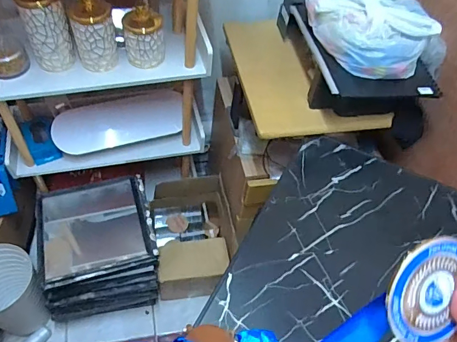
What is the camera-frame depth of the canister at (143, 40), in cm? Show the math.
Edge pixels: (140, 5), (146, 69)
True size parallel to the image plane ~ 16.5 cm
Size in the image = sqrt((146 - 140)**2 + (69 - 5)**2) = 64 px
Focal length ~ 400 px
Distance = focal length * true size / size in the image = 400 * 16.5 / 64 = 103.1 cm
